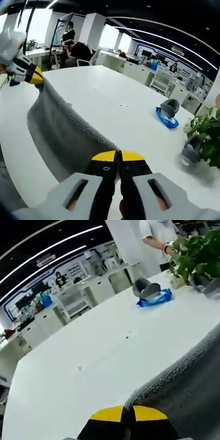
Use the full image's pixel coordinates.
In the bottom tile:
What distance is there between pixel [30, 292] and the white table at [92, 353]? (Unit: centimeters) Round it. The distance is about 606 cm.
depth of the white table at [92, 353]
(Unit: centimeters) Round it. Its depth is about 53 cm.
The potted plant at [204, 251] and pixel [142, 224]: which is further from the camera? Farther: pixel [142, 224]
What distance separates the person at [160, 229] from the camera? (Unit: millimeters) It's about 1165 mm away.
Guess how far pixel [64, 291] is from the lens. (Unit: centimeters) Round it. Roughly 261 cm.
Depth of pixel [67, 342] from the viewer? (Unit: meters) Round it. Its depth is about 0.74 m.
